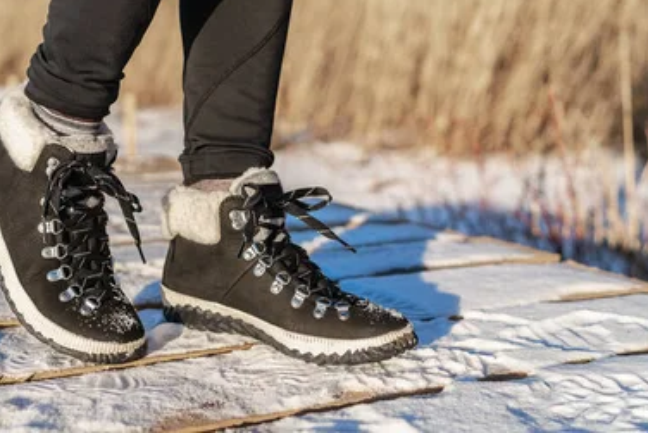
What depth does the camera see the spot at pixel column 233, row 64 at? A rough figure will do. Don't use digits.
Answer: One hundred thirty-one centimetres
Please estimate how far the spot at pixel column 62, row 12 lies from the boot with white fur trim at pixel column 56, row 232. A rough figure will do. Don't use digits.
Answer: Twenty-one centimetres
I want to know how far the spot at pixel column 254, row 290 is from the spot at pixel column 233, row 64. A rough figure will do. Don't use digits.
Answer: Twenty-four centimetres
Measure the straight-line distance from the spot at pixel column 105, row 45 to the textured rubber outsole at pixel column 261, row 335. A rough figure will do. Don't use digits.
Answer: Thirty-three centimetres
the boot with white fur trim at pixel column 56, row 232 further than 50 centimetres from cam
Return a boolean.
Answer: True
